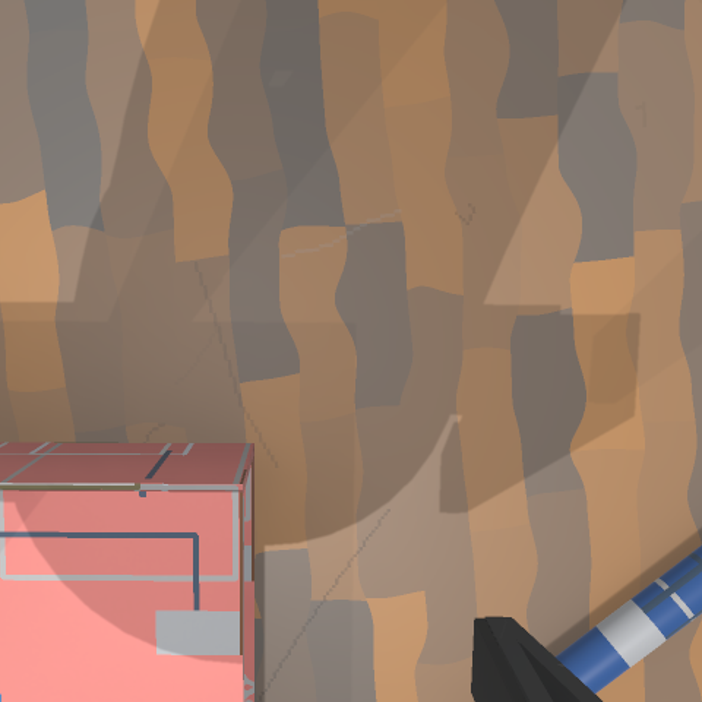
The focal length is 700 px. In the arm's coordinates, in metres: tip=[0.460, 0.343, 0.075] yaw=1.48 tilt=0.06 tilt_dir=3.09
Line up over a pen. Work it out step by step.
Pen: pixel (670, 601)
Spot straight below the gripper: (192, 610)
Error right in the image ≈ 0.088 m
Error up in the image ≈ -0.008 m
Image right, in the arm's axes = (cos(yaw), sin(yaw)) = (cos(1.48), sin(1.48)) = (0.091, 0.996)
Image up, in the arm's axes = (-sin(yaw), cos(yaw)) = (-0.996, 0.091)
Move = error right · image right + error up · image up = 0.088 · (0.091, 0.996) + (-0.008) · (-0.996, 0.091) = (0.016, 0.087) m
Target = tip + move = (0.460, 0.343) + (0.016, 0.087) = (0.476, 0.430) m
Distance to move = √(0.016² + 0.087²) = 0.088 m
Lined up to begin with (within 0.02 m)? 0.088 ≥ 0.02, so no
